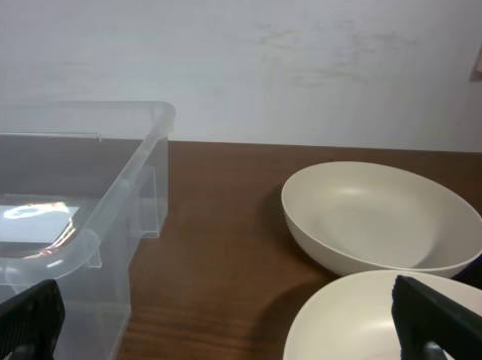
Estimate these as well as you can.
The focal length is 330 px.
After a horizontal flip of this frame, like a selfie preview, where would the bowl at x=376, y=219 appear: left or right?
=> left
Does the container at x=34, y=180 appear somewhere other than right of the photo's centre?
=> yes
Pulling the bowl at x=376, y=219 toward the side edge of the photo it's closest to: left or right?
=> right
